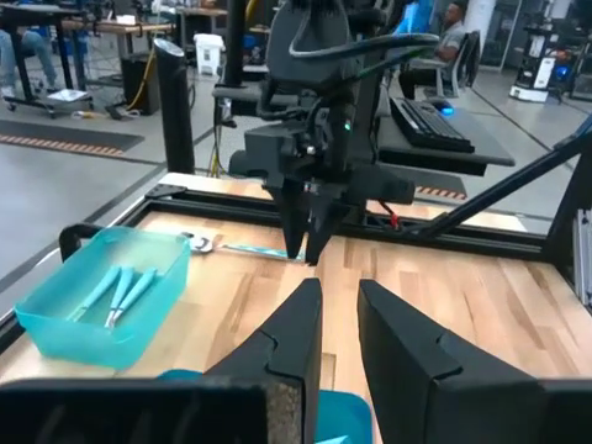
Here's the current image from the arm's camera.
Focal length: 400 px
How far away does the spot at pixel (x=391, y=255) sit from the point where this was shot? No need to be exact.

Around 66 cm

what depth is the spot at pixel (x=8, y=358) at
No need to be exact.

Around 43 cm

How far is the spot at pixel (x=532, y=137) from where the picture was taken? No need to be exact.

Around 419 cm

